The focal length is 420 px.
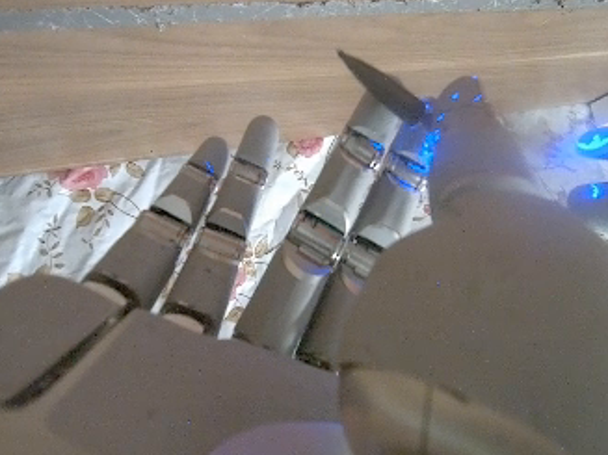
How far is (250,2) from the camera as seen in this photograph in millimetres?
279

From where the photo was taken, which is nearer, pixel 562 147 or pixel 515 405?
pixel 515 405

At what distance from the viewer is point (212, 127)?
0.456 m

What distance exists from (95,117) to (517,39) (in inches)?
16.50

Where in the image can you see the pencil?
(365,77)

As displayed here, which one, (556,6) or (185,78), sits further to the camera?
(556,6)

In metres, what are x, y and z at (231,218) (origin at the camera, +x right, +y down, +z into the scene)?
(-0.021, -0.002, 0.117)

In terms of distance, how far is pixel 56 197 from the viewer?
1.528 feet

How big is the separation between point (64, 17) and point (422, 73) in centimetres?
34.9

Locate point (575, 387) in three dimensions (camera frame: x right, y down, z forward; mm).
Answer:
(29, 16, 46)

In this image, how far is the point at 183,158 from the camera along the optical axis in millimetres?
520

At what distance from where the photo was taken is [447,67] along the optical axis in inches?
18.24

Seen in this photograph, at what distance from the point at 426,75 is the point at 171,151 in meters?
0.301

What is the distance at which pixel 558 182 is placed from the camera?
0.703 m

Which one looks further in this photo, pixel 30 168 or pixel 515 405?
pixel 30 168

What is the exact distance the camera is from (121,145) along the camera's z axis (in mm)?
444

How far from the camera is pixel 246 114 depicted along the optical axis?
17.54 inches

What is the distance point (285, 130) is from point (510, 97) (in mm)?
338
